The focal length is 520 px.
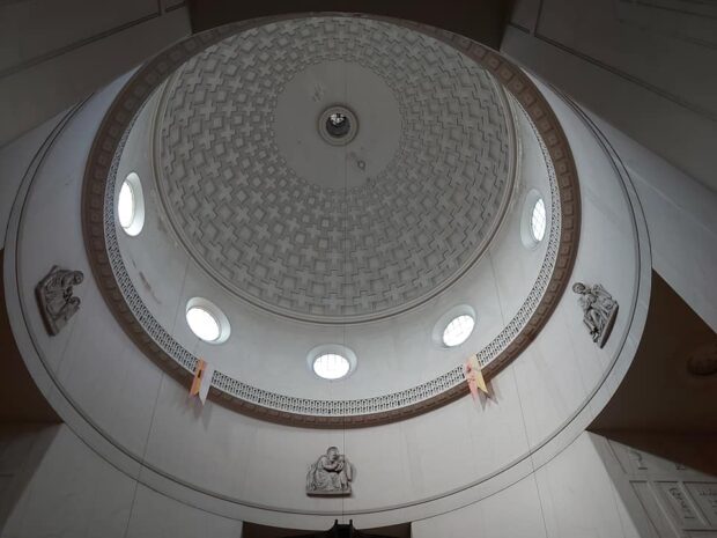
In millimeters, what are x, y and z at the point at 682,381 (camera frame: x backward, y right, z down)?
(-8320, 5227, 1808)

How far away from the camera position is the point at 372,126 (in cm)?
1611

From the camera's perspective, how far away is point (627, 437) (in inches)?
350

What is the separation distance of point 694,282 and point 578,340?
3.96 m

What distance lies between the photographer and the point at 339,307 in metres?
16.2

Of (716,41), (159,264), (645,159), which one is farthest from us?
(159,264)

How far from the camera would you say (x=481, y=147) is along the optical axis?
48.6 ft

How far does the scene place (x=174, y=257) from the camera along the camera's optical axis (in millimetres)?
13750

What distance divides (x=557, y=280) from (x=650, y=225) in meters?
3.52

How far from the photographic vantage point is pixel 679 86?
3982 mm

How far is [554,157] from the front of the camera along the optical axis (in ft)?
29.9

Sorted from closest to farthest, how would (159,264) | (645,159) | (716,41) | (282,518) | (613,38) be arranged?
1. (716,41)
2. (613,38)
3. (645,159)
4. (282,518)
5. (159,264)

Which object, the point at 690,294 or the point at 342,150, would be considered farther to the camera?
the point at 342,150

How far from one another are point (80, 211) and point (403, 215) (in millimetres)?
9936

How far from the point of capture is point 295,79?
15.4 meters

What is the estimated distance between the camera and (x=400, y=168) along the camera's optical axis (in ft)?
54.3

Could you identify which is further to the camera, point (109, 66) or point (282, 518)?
point (282, 518)

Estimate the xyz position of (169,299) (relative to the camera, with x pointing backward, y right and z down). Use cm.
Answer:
(-1266, -463, 74)

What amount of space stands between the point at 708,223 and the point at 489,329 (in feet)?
26.6

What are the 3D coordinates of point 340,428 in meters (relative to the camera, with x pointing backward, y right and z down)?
(-12.68, -0.44, 3.92)

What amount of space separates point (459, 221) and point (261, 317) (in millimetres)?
6590

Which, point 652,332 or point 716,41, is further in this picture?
point 652,332

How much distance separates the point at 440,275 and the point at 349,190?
4.11m
